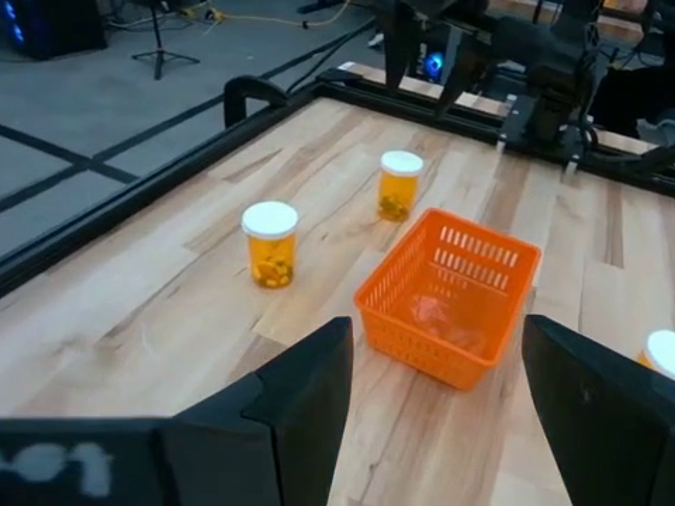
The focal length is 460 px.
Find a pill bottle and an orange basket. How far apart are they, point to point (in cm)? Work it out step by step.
Pill bottle: pixel (272, 217), depth: about 38.0 cm
Orange basket: pixel (443, 293), depth: about 43.1 cm
Offset across the image: about 16.2 cm
Depth offset = 43.1 - 38.0 = 5.1 cm
Total distance = sqrt(offset across the image^2 + depth offset^2) = sqrt(16.2^2 + 5.1^2) = 17.0 cm
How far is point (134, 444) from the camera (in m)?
0.035
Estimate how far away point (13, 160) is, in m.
1.863
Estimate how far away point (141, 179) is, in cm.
48.0
